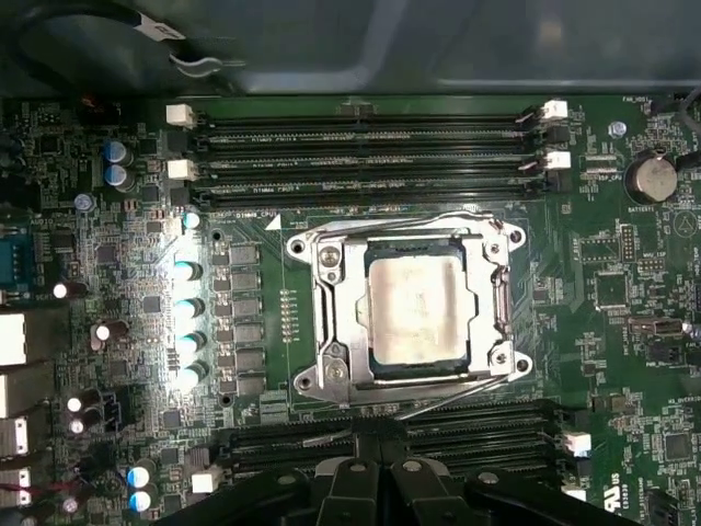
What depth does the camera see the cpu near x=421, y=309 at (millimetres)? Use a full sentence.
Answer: The distance between the lens and the cpu near x=421, y=309 is 178 mm.
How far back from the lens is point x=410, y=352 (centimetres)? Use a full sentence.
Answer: The camera sees point x=410, y=352 at a depth of 17.8 cm.
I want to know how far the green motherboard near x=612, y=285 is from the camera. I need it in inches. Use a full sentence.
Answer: The green motherboard near x=612, y=285 has a depth from the camera of 7.7 in.
